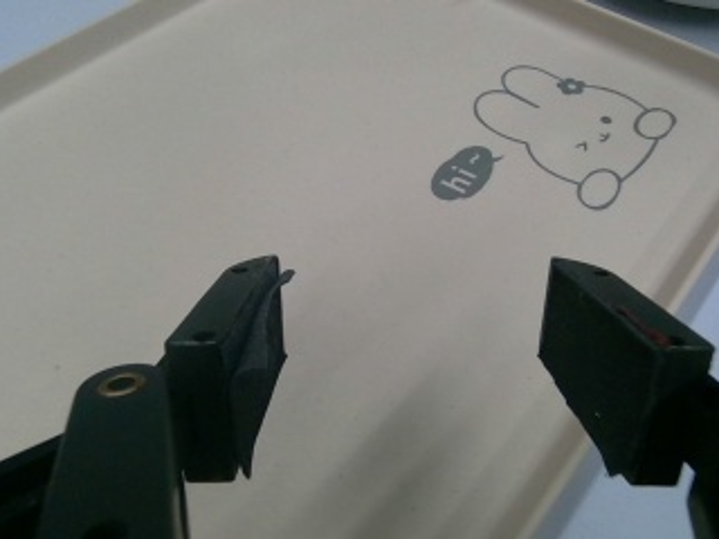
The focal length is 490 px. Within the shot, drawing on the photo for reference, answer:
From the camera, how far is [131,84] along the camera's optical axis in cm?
26.1

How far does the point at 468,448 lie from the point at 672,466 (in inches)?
4.07

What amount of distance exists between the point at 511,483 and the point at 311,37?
24.5 centimetres

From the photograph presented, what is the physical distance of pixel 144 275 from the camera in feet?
0.667

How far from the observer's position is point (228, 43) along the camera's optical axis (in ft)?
0.901

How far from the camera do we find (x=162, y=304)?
196 mm

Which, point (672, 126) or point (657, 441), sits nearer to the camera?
point (657, 441)

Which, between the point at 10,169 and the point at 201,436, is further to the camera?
the point at 10,169

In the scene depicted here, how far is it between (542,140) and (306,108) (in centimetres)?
11.8

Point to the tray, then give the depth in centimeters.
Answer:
[230, 147], 23.7 centimeters

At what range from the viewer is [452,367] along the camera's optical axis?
18.5cm

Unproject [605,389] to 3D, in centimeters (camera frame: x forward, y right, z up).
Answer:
(8.2, 4.2, -2.1)

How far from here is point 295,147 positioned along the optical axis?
9.30 inches

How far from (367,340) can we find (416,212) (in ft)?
0.210

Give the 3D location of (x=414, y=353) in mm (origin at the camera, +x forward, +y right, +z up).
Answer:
(188, 21, -32)

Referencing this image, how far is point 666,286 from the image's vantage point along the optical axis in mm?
196

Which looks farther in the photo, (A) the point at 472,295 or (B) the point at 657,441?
(A) the point at 472,295

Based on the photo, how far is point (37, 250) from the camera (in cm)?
21.0
